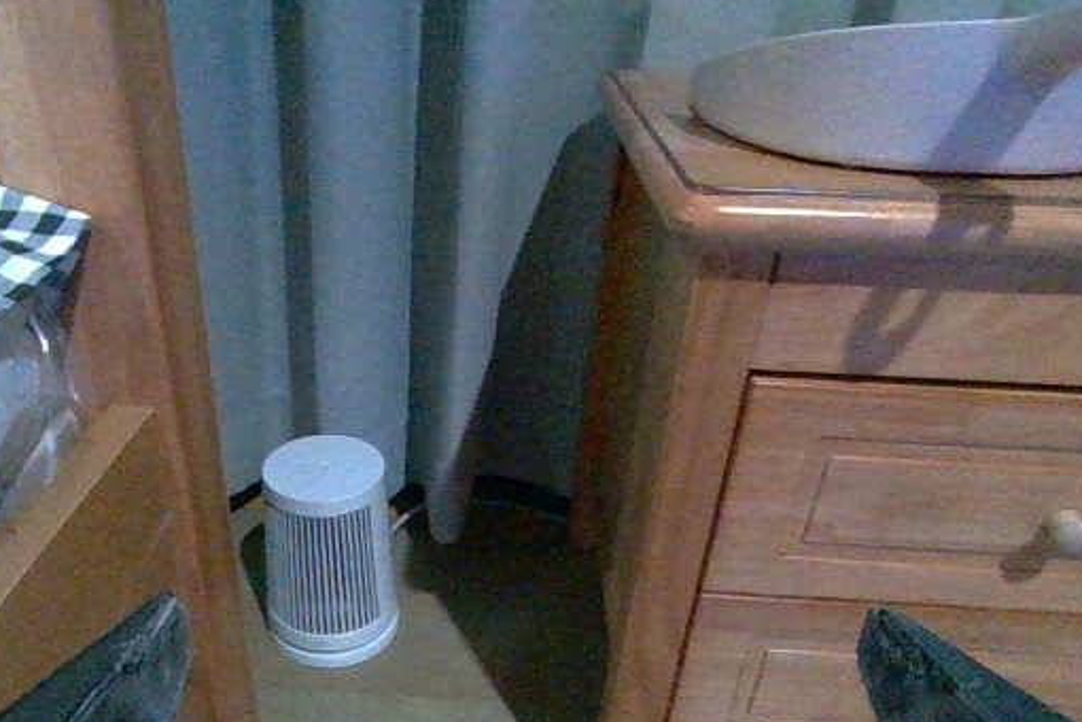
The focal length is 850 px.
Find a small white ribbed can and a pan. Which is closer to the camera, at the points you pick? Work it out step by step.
Small white ribbed can: pixel (327, 525), depth ≈ 75.6 cm
Pan: pixel (1021, 96), depth ≈ 37.4 cm
Compare the depths: 37.4 < 75.6
Answer: pan
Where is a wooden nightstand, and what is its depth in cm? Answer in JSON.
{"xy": [860, 372], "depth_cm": 41.6}
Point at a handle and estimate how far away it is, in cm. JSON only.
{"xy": [1076, 536], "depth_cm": 43.8}
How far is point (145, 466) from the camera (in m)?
0.398
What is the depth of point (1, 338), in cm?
31.8
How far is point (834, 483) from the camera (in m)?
0.449
